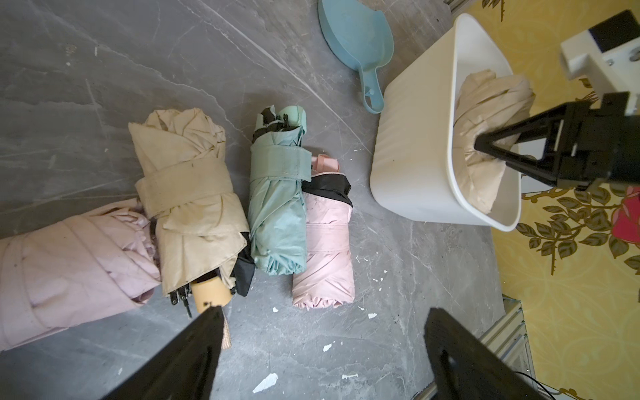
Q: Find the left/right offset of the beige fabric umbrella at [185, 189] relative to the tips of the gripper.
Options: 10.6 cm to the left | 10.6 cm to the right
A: 10.6 cm to the left
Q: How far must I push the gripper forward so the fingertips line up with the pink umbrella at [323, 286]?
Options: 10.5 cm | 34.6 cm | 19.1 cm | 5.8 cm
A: 10.5 cm
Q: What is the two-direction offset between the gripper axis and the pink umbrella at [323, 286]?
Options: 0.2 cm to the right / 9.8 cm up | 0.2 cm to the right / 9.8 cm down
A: 0.2 cm to the right / 9.8 cm down
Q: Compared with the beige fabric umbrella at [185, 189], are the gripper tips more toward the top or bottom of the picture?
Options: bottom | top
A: bottom
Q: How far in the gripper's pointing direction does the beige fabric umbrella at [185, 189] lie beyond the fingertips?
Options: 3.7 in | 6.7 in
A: 3.7 in
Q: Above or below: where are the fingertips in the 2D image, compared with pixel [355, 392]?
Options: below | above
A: above
